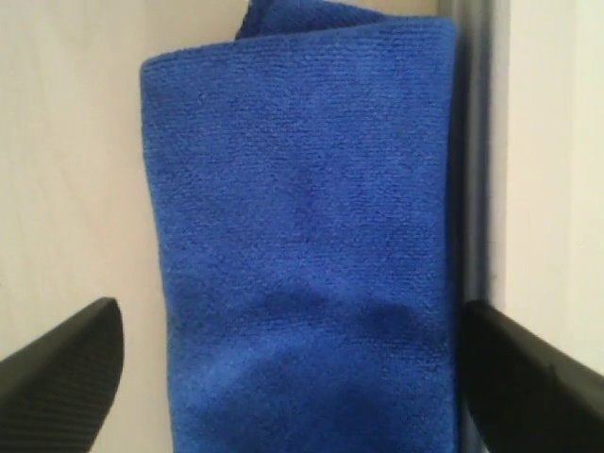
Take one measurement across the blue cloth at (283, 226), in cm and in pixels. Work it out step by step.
Actual size ≈ 7.8 cm
Edges: (157, 226), (445, 226)
Size in the image = 445 − 157 = 288 px
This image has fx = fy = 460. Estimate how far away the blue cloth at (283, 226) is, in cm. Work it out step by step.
Distance from the camera = focal length × actual size ÷ size in the image = 460 × 7.8 ÷ 288 = 12.5 cm
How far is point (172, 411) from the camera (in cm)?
13.5
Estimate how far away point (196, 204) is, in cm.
12.3
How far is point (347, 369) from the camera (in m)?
0.128
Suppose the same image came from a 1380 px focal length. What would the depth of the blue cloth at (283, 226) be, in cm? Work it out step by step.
Distance from the camera = focal length × actual size ÷ size in the image = 1380 × 7.8 ÷ 288 = 37.4 cm
